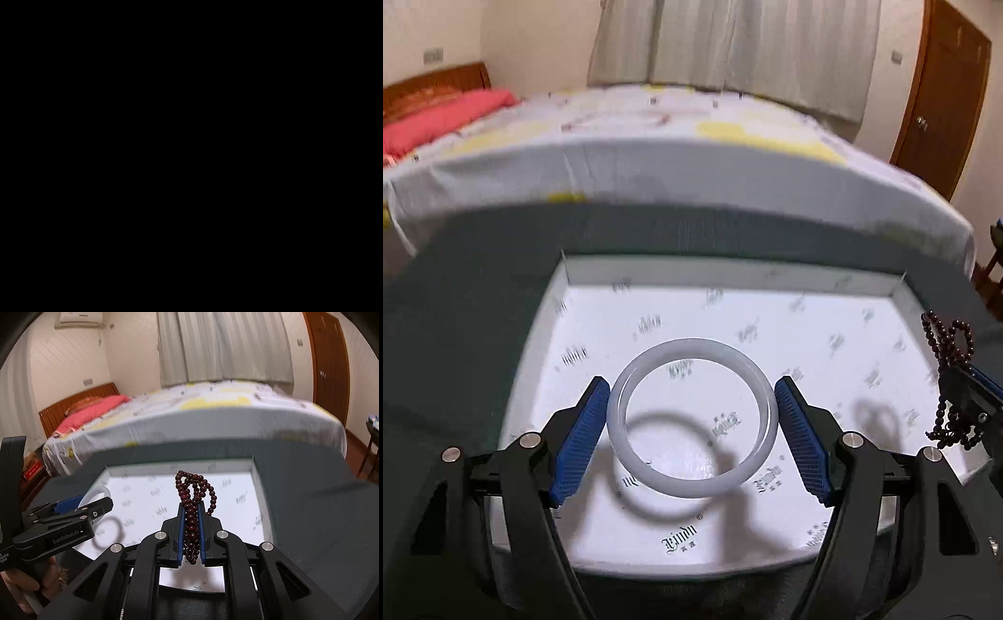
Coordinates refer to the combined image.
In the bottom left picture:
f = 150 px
Is it the case that point x=162, y=482 lies farther from the camera than point x=131, y=549? (Y/N)
Y.
Tell me the distance between the camera and point x=130, y=524. I need it in inches.
It's roughly 8 inches from the lens.
What's the length of the vector from point x=123, y=509 to point x=131, y=549 in inches?
Close to 8 inches.
how far away is point x=289, y=416 from the camera in this shot
I need it in inches.
I'd say 14 inches.
What's the distance between point x=130, y=524 and point x=162, y=482 in inches?
roughly 4 inches
Give me the direct distance from point x=289, y=416 to point x=82, y=459. I need it in inches.
roughly 39 inches
